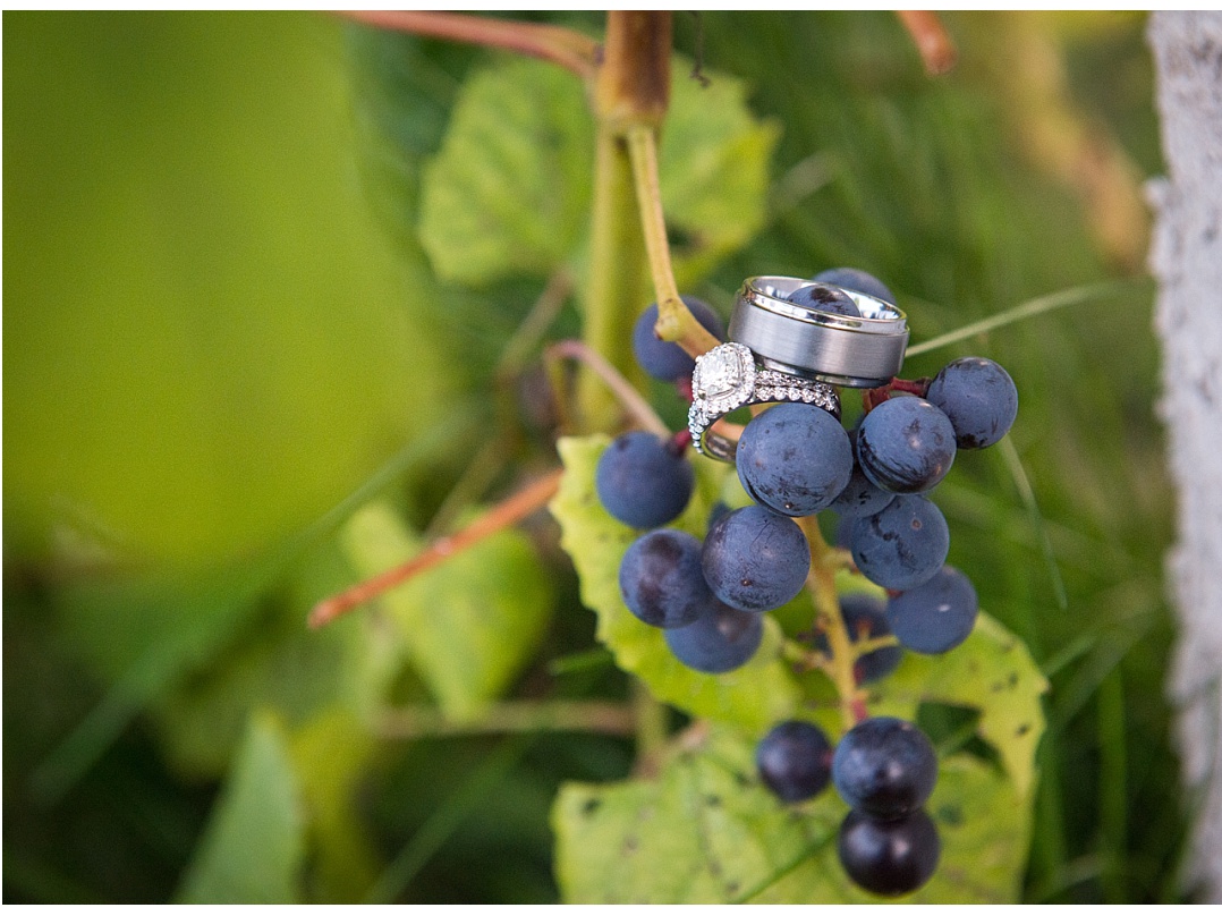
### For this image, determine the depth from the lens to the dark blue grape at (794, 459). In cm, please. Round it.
18 cm

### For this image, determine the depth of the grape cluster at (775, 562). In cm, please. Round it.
19 cm

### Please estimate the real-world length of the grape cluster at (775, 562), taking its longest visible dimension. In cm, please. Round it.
8 cm

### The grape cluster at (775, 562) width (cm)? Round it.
4 cm

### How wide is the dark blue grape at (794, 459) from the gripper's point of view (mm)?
14 mm

